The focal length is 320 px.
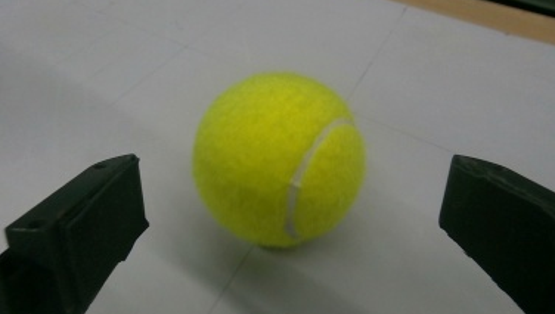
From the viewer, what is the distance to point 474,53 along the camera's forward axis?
237 mm

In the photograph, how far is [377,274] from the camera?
136 mm

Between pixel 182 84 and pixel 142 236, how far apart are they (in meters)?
0.102

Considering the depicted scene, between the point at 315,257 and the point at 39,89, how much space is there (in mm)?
192

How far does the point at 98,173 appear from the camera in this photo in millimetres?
78

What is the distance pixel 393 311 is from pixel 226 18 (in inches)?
8.93

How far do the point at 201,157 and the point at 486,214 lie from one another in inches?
3.27

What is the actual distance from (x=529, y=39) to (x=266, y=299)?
0.278 meters

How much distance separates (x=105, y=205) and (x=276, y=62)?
170 mm

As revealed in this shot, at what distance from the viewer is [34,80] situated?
196 mm

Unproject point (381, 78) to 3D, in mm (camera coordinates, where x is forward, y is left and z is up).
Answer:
(214, -68, 52)

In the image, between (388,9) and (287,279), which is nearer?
(287,279)

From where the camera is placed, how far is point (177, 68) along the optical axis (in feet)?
0.689

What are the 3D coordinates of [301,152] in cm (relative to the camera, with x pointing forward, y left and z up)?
(9.8, -0.7, 0.1)

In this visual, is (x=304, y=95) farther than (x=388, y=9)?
No

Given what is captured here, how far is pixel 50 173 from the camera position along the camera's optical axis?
156 millimetres

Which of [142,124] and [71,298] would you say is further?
[142,124]

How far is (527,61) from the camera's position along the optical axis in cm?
23.4

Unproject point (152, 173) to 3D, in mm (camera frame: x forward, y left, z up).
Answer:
(160, 63, -8)

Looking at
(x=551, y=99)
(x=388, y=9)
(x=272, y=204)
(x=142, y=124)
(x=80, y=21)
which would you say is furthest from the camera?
(x=388, y=9)

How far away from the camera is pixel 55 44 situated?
0.219m

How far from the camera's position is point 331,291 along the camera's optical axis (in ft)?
0.429

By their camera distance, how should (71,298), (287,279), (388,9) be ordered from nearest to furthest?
1. (71,298)
2. (287,279)
3. (388,9)
